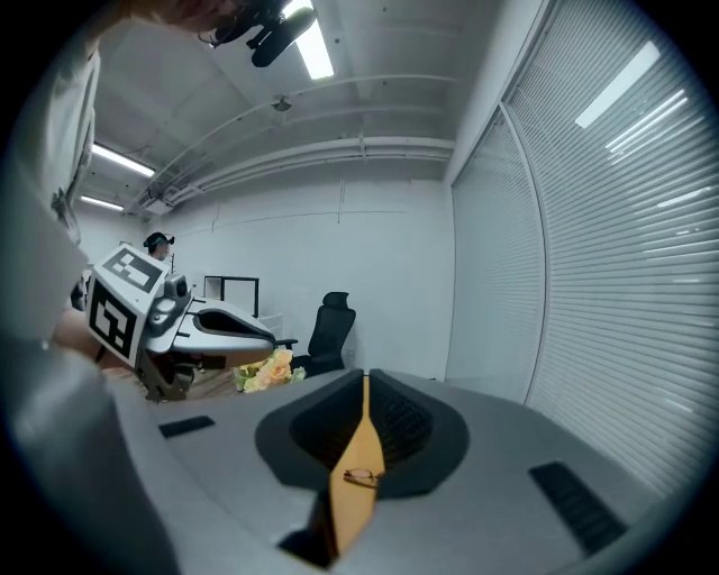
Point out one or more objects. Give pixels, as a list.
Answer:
- glasses (360,477)

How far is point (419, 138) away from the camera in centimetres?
140.4

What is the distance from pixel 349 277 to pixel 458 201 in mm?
1460

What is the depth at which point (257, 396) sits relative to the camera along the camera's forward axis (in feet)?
0.212

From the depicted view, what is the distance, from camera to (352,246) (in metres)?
2.030

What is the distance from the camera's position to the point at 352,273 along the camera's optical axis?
6.624 feet

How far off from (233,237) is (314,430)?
319.0 centimetres

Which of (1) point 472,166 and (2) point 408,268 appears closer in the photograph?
(1) point 472,166

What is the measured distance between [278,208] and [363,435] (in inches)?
106.27

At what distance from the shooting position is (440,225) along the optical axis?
1.871m

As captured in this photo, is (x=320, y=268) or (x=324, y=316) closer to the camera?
(x=324, y=316)

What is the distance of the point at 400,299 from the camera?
1.923 meters

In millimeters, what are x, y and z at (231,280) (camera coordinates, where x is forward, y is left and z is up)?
(1555, 1436, 48)

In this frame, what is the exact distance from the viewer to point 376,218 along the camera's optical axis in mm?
2004

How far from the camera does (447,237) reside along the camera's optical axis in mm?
1730

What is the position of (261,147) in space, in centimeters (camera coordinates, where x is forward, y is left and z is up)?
(200.7, 165.6, 218.6)

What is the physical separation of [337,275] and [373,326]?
0.746m

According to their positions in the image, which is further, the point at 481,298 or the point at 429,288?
the point at 429,288
